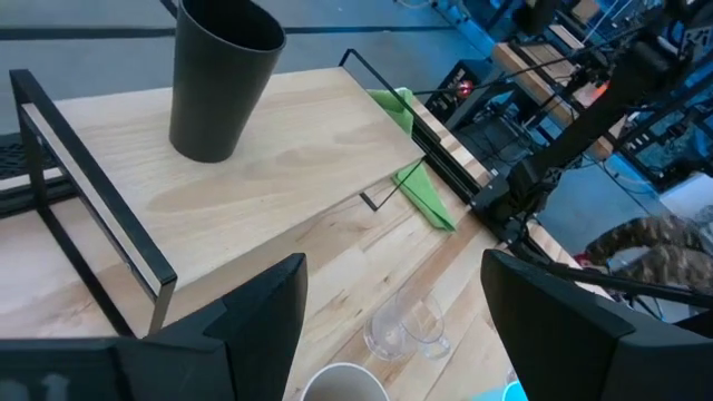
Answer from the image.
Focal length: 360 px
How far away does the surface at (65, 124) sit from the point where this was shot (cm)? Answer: 26 cm.
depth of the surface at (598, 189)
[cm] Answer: 361 cm.
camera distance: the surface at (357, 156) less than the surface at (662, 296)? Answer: Yes.
